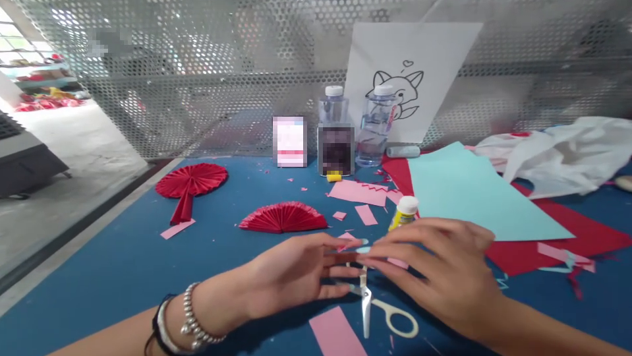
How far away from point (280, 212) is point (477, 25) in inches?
20.78

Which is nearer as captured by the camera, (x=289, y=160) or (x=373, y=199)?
(x=373, y=199)

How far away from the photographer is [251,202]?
16.02 inches

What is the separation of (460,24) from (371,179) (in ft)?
1.26

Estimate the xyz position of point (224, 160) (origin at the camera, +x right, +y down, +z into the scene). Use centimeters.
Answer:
(-25.4, -6.7, 55.7)

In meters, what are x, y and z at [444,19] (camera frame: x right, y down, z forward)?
(0.212, -0.347, 0.322)

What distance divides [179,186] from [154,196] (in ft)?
0.19

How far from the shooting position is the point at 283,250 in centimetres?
18.9

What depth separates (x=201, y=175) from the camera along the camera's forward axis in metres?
0.46

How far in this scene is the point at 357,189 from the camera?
43.5 centimetres

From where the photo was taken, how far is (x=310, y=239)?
0.21 m

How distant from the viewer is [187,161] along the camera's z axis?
1.816 ft

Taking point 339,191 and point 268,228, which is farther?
point 339,191

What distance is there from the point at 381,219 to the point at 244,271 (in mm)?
256

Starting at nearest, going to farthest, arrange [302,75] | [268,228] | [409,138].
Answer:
1. [268,228]
2. [302,75]
3. [409,138]

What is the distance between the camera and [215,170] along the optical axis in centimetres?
48.4

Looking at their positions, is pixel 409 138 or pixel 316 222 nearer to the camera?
pixel 316 222

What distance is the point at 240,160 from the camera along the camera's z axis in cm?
55.6

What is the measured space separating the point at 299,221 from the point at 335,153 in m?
0.20

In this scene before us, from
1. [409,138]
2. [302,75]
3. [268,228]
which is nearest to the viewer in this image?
[268,228]

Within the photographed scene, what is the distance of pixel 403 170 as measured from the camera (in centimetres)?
49.0

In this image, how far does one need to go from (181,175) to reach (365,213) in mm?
419

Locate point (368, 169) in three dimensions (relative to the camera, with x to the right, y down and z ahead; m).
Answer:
(0.127, -0.030, 0.507)
